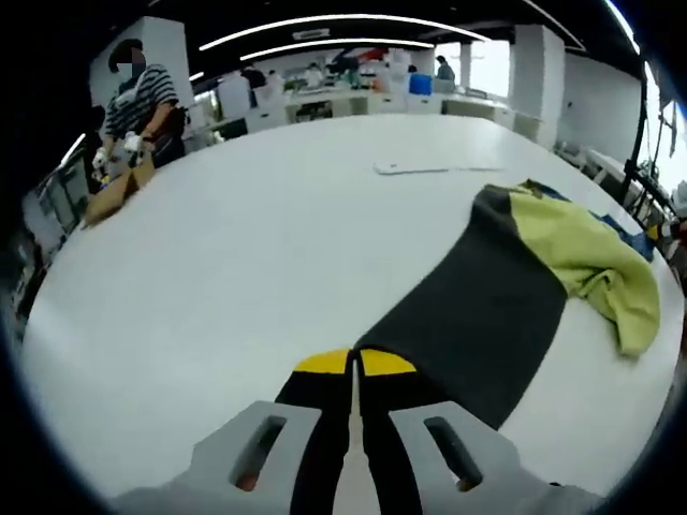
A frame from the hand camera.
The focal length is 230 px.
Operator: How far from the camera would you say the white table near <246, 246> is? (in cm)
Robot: Roughly 25.0 cm.
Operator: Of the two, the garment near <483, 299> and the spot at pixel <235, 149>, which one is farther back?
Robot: The spot at pixel <235, 149> lies farther out.
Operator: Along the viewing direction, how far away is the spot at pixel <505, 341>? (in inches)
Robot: 5.3 in, roughly.
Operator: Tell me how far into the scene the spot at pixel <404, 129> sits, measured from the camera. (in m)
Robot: I'd say 0.597 m.
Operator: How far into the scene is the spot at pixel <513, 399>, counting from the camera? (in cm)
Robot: That's 10.2 cm.
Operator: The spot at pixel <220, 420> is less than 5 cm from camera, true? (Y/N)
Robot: N
